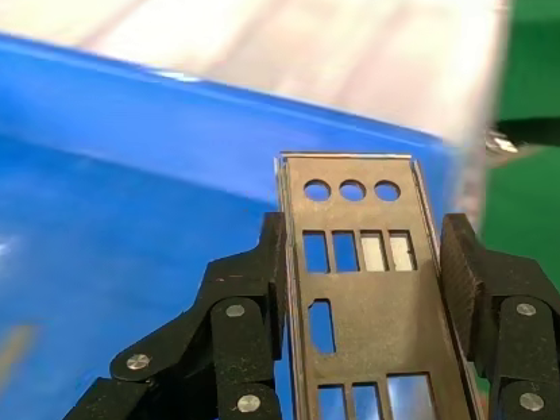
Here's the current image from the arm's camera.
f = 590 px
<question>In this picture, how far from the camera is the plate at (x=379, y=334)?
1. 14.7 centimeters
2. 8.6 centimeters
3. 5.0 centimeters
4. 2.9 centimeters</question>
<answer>1</answer>
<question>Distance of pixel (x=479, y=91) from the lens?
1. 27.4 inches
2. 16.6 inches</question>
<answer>2</answer>
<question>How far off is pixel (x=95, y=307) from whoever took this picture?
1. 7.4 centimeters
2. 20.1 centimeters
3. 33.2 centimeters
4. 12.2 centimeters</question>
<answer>3</answer>
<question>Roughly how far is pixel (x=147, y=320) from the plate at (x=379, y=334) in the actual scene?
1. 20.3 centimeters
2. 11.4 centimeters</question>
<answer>1</answer>
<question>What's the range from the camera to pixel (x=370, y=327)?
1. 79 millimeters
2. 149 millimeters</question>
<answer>2</answer>
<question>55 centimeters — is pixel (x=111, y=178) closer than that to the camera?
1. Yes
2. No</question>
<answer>1</answer>
